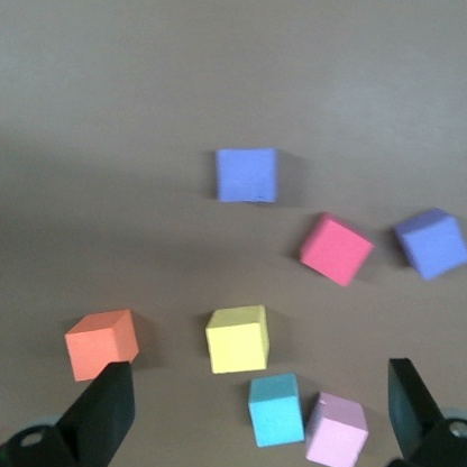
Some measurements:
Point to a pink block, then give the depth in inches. x=335, y=432, 21.1 inches
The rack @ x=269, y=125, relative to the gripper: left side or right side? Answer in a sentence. I can't see the rack here.
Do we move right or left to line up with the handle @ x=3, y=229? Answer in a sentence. This photo doesn't show any handle.
